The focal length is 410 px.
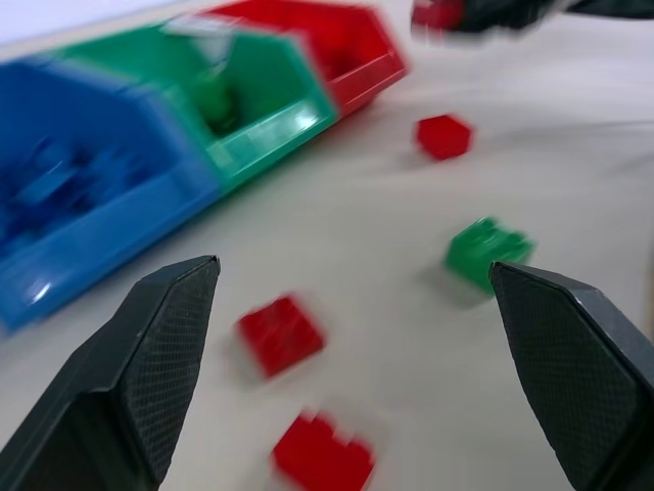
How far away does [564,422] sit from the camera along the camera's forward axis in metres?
0.071

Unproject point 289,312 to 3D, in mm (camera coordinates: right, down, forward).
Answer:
(-18, 31, 193)

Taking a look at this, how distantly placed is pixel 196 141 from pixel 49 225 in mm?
103

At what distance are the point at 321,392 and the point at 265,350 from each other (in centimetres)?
3.1

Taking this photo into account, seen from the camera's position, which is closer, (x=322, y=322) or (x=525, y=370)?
(x=525, y=370)

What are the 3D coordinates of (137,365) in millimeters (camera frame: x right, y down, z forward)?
(-29, 18, 61)

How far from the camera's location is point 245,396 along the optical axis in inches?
6.85

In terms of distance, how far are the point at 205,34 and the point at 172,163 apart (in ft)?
0.544

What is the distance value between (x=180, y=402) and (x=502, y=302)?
0.246 feet

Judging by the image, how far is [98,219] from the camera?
7.64 inches

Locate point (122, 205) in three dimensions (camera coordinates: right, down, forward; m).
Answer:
(-0.103, -0.021, 0.201)

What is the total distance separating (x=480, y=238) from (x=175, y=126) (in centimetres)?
17.9

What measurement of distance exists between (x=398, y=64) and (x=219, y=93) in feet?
0.543

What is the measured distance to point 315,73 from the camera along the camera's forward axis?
29.7 cm

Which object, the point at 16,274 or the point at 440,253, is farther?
the point at 440,253

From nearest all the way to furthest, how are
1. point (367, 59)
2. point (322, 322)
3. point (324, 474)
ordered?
point (324, 474) → point (322, 322) → point (367, 59)

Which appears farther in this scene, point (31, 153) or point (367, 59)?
point (367, 59)

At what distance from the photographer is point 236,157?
0.248 m

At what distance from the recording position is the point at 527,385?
0.083 m

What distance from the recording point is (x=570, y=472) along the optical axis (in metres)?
0.069

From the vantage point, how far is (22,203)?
0.249 m

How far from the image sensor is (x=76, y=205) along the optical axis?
24.7 centimetres

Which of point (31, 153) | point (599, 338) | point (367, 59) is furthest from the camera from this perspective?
point (367, 59)
